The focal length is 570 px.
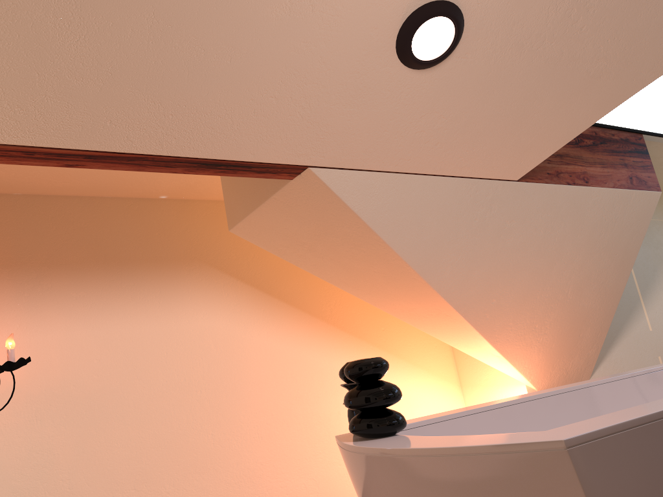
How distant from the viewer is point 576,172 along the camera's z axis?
2870mm

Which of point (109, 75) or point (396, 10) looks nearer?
point (109, 75)

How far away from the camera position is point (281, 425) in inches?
124

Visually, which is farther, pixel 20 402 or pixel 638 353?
pixel 638 353

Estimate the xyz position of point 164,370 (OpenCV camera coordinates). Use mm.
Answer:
(-843, 501, 2901)

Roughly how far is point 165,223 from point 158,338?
0.63 metres

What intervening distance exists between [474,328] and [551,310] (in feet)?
1.85

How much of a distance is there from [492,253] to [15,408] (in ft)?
7.45

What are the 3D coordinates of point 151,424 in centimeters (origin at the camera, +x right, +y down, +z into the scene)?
(-88, 75, 281)

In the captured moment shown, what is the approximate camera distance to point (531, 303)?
3.03m

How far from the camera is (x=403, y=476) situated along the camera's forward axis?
1243mm

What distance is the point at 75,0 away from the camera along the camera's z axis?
1.37 m

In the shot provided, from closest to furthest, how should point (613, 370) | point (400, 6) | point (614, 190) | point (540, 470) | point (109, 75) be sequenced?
1. point (540, 470)
2. point (109, 75)
3. point (400, 6)
4. point (614, 190)
5. point (613, 370)

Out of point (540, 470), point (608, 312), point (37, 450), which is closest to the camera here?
point (540, 470)

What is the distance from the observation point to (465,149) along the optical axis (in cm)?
230

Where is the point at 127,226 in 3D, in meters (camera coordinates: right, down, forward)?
(-1.07, -0.23, 3.00)

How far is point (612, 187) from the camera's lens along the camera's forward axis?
118 inches

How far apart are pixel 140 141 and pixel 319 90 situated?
575 millimetres

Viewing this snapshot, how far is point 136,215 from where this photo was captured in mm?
3047

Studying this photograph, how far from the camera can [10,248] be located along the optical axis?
269 cm

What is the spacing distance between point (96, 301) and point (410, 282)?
5.04 feet

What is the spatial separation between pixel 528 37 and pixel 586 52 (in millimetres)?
323

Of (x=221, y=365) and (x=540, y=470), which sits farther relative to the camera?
(x=221, y=365)
